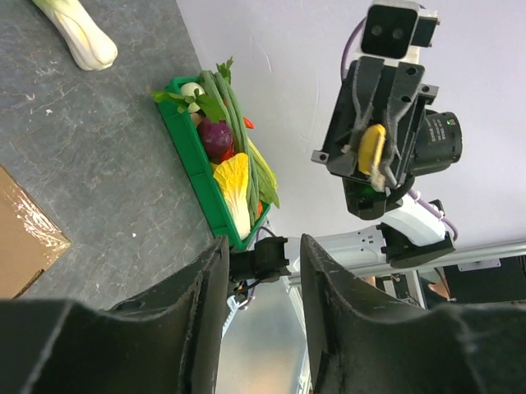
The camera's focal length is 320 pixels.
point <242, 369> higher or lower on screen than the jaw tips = Lower.
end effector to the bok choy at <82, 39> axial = 0.366 metres.
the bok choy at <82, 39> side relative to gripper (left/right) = Left.
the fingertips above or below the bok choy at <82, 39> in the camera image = Below.
